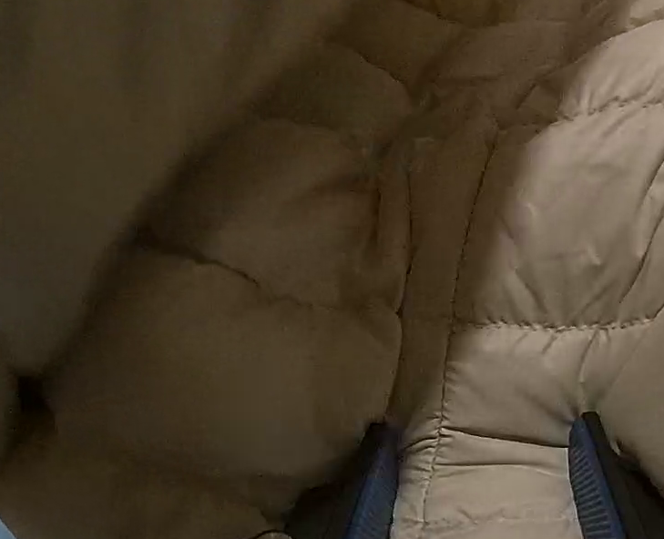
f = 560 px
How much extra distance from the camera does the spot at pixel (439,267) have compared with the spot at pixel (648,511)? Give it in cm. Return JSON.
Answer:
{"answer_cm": 6.0}
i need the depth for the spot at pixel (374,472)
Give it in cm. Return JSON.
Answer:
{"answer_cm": 10.0}
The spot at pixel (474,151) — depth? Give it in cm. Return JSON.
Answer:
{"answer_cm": 14.1}
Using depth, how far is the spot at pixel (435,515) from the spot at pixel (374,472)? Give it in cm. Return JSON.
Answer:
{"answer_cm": 2.3}
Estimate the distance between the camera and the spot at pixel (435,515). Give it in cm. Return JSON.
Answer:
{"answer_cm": 11.1}
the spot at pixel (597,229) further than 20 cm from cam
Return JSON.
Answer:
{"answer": false}
